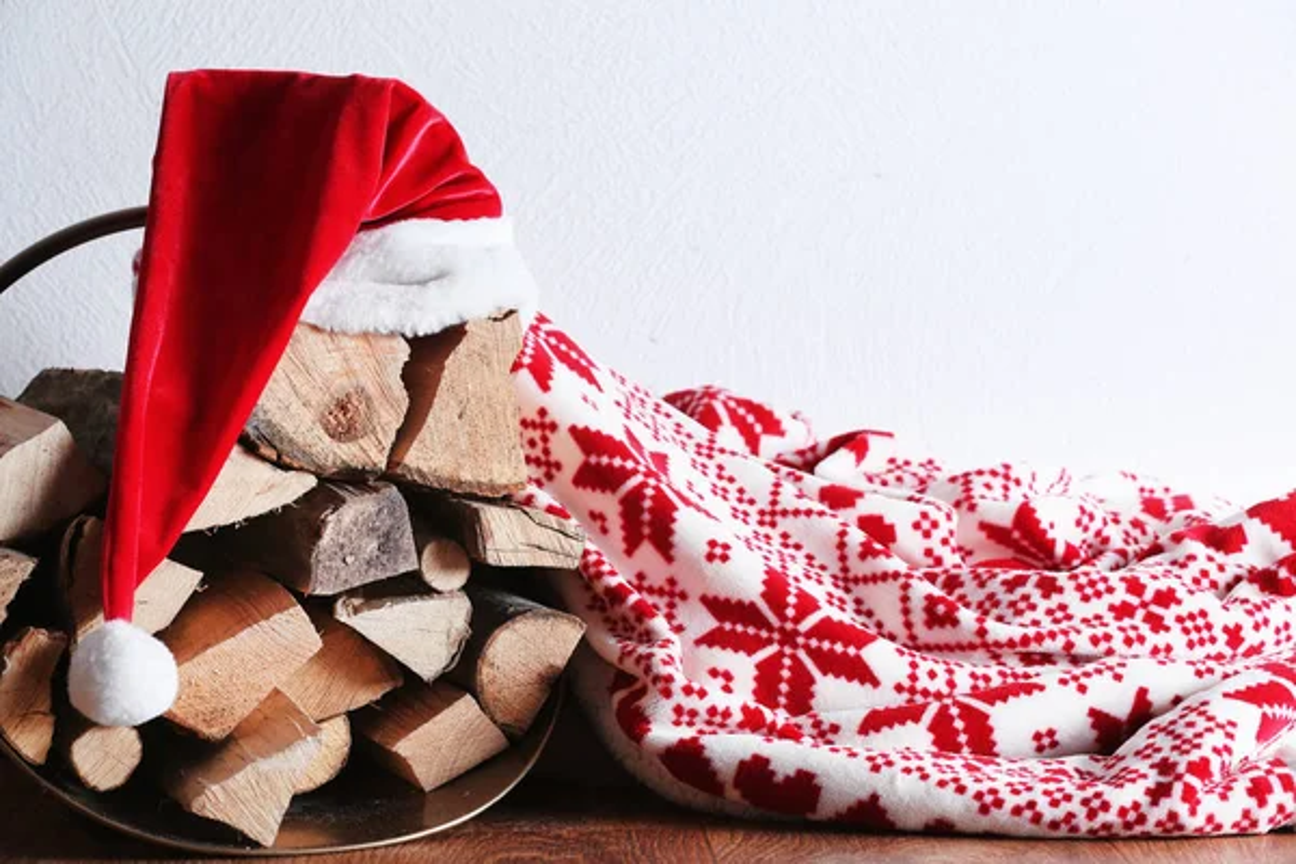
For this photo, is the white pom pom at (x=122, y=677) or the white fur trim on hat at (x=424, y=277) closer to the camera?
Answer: white pom pom
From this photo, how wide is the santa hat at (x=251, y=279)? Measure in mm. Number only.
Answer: 227
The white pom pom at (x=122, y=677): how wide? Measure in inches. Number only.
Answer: 2.3
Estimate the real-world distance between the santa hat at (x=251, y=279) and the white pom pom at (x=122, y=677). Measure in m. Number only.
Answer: 0.244
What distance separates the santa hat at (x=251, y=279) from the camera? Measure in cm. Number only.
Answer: 129.8
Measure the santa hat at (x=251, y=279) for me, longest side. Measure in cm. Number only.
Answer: 40.2
